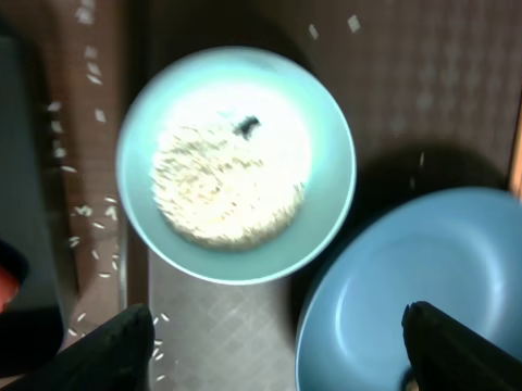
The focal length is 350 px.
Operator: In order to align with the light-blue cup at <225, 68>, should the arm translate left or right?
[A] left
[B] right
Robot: [A]
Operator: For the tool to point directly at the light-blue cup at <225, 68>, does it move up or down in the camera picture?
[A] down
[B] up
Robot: [B]
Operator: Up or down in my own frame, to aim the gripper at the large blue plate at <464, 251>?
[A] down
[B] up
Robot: [A]
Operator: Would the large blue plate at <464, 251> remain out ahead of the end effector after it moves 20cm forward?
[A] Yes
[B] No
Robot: [B]
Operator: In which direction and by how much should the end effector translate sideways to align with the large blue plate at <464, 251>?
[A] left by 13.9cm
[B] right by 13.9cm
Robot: [B]
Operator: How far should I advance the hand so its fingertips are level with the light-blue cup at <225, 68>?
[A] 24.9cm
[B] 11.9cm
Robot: [B]
